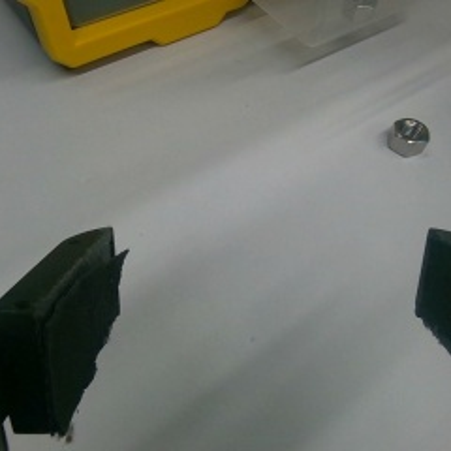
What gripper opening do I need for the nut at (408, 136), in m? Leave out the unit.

0.022

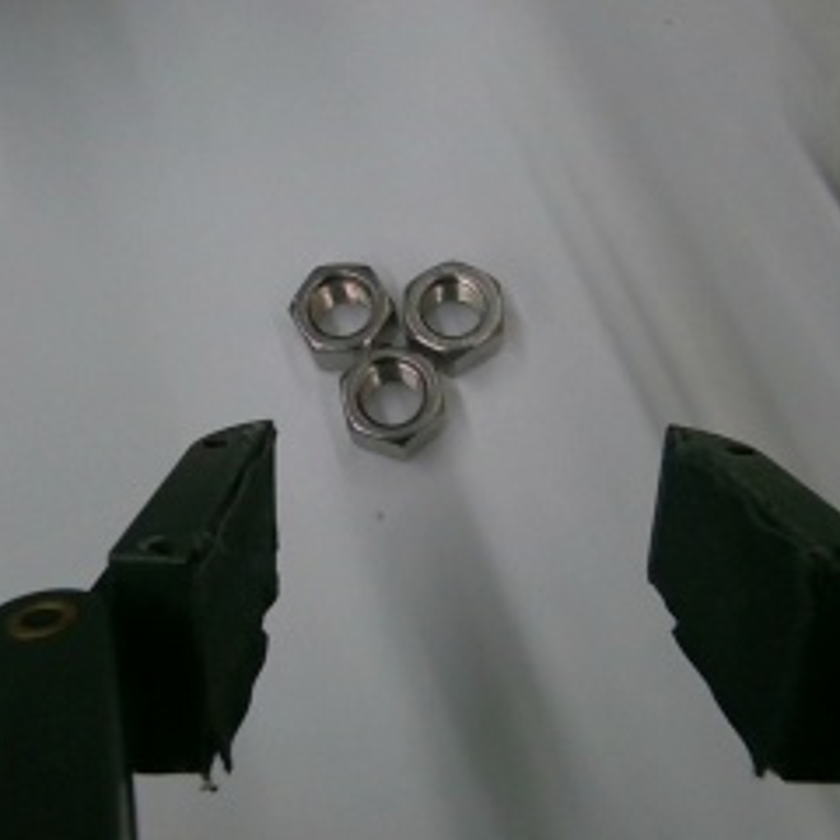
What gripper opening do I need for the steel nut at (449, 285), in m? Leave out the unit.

0.021

